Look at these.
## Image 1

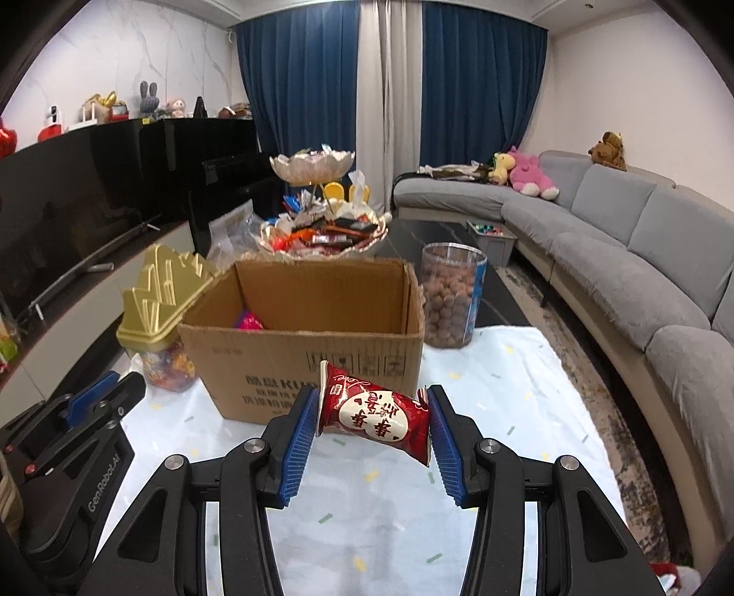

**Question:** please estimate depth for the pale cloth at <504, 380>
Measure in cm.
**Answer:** about 36.5 cm

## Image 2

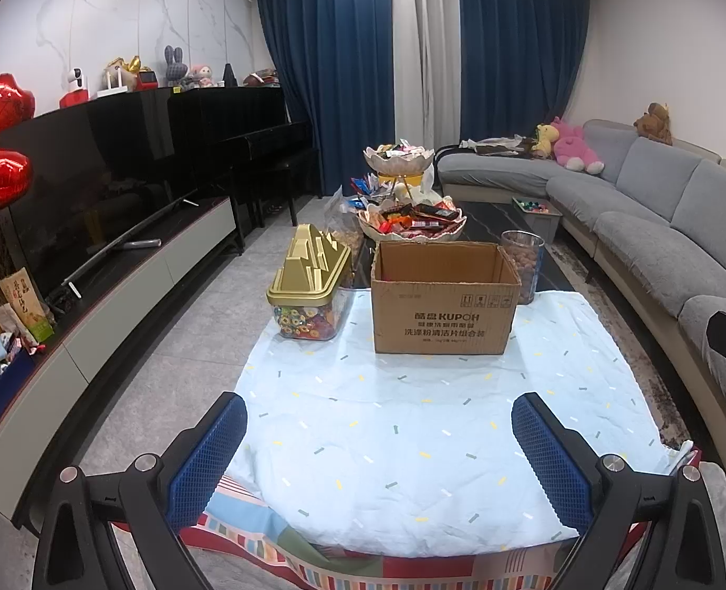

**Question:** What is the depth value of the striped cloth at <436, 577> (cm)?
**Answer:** about 31.8 cm

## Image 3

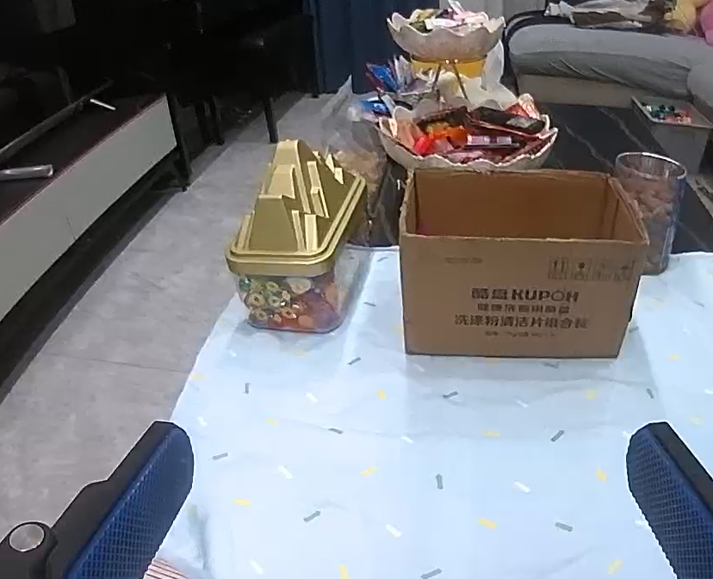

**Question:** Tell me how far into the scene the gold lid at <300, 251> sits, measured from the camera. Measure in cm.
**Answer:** about 55.2 cm

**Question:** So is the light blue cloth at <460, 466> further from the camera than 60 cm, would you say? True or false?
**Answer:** false

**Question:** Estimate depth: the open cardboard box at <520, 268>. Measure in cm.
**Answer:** about 46.8 cm

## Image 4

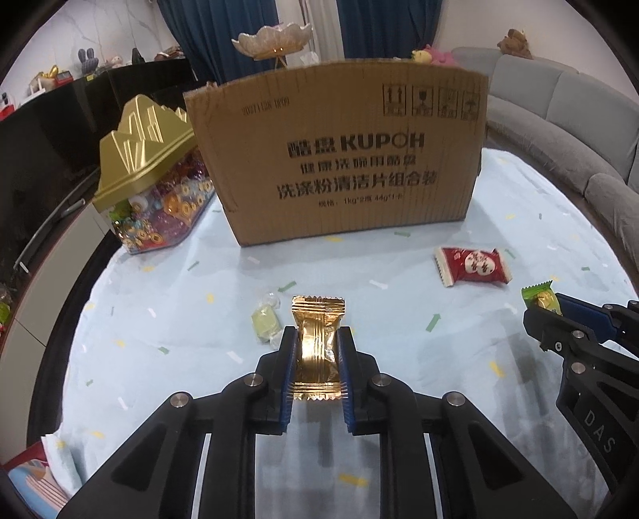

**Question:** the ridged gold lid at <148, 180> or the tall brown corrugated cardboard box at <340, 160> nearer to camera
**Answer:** the tall brown corrugated cardboard box

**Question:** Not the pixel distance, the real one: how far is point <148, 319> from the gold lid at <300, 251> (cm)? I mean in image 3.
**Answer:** about 93.9 cm

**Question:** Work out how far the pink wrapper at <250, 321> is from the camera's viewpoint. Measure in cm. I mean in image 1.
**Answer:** about 36.6 cm

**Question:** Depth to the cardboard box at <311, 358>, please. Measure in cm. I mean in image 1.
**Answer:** about 23.1 cm

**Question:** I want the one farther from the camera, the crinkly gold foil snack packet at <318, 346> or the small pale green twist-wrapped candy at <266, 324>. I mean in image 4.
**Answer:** the small pale green twist-wrapped candy

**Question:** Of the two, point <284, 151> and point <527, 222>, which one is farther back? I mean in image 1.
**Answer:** point <284, 151>

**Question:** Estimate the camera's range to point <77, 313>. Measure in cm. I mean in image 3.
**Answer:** about 139.2 cm

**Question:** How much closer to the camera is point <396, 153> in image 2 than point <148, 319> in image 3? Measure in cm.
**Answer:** 53.5 cm

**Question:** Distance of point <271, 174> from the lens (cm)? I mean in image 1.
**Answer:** about 223.9 cm

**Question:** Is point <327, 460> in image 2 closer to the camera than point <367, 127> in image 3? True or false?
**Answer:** true

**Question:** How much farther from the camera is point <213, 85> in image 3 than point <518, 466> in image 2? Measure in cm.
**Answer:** 176.6 cm

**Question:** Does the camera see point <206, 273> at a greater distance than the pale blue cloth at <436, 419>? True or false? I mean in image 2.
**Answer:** true

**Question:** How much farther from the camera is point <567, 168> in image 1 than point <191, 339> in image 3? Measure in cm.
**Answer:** 38.0 cm

